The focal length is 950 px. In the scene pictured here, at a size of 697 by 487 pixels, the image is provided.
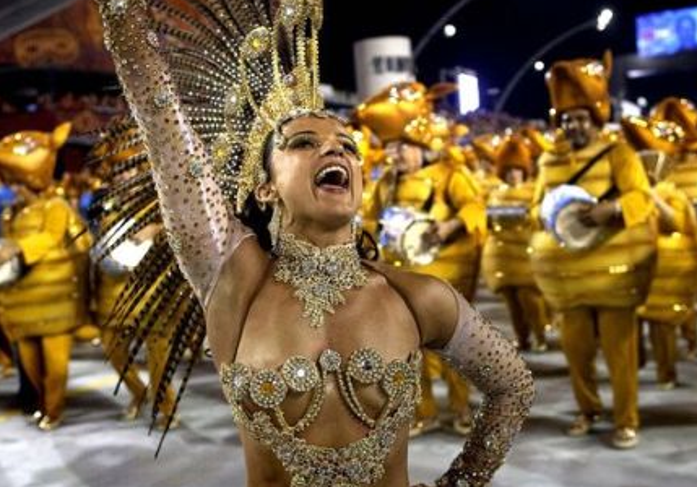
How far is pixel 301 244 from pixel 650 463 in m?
4.07

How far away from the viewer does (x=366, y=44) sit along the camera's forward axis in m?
21.5

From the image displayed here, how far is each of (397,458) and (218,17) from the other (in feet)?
3.63

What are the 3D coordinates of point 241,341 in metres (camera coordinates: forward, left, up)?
(1.93, 0.22, -0.20)

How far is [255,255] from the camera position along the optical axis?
79.5 inches

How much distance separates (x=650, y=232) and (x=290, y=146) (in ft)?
14.0

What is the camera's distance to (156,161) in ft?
6.31

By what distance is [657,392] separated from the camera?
730 centimetres

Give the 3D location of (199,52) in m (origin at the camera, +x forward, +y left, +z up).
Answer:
(2.28, 0.35, 0.45)

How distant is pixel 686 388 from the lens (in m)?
7.35

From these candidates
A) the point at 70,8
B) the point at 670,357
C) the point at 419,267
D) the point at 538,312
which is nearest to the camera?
the point at 419,267

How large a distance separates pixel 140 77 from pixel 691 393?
626cm

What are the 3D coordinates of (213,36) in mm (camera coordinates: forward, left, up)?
(2295, 321, 494)

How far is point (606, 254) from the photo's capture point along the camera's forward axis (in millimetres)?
5667

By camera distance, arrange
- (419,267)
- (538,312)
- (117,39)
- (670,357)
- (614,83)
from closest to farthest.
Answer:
(117,39) < (419,267) < (670,357) < (538,312) < (614,83)

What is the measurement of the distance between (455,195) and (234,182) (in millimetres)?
4312

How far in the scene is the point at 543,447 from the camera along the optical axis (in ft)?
19.2

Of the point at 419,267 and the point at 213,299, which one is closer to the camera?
the point at 213,299

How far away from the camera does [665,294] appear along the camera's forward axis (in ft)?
23.4

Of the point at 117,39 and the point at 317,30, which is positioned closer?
the point at 117,39

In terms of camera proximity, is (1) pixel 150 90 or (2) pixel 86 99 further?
(2) pixel 86 99

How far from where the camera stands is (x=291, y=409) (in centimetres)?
188

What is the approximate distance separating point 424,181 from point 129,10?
468cm
